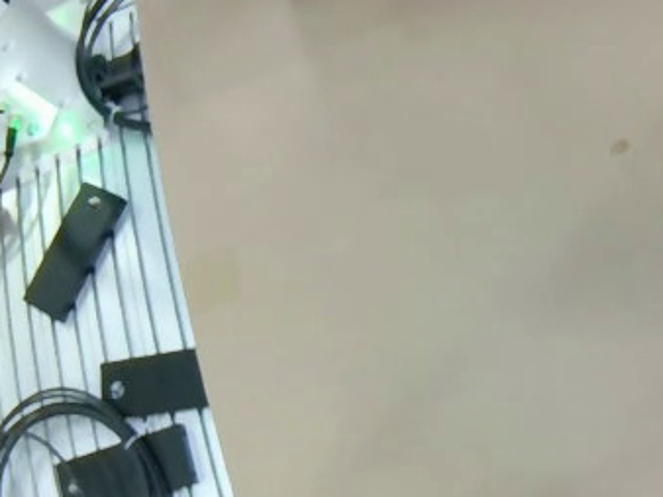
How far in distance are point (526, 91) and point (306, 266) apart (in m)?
0.222

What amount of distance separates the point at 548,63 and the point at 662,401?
0.929 feet

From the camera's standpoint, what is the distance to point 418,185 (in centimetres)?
53.7

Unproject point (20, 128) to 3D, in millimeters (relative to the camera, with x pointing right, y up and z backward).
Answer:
(-376, 149, -796)

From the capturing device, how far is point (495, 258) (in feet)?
1.653

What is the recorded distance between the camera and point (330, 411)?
0.494 metres

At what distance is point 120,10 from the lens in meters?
0.850

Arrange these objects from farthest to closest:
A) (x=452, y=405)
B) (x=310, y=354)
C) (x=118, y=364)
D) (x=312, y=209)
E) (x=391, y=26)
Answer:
(x=118, y=364), (x=391, y=26), (x=312, y=209), (x=310, y=354), (x=452, y=405)

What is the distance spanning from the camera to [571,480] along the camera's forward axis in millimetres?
438

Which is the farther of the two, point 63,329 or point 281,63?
point 63,329

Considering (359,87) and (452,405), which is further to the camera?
(359,87)

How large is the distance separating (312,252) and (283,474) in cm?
16.6

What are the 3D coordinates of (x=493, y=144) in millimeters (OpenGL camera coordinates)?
(123, 82, -535)

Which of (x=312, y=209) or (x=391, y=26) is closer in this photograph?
(x=312, y=209)

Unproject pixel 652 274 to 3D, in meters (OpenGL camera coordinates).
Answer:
(0.228, -0.015, -0.472)

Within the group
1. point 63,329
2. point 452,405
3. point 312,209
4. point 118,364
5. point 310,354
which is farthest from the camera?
point 63,329

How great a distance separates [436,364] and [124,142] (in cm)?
49.2

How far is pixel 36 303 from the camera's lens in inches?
29.05

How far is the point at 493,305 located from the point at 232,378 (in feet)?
0.652

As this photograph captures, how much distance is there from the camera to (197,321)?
0.541 metres

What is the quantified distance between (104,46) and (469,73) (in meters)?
0.494

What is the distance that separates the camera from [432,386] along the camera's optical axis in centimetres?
48.3

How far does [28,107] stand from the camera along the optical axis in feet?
2.565
